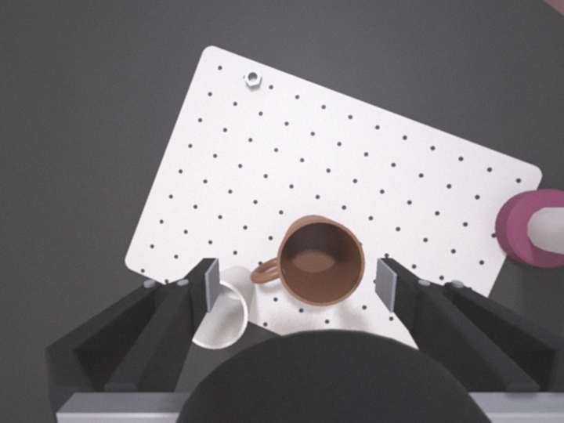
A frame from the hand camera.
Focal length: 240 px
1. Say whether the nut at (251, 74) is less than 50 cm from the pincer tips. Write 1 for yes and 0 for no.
1
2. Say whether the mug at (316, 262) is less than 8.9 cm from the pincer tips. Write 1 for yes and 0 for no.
0
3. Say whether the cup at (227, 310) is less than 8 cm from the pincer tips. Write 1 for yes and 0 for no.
0
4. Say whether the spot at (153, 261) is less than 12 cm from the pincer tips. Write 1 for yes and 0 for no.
0
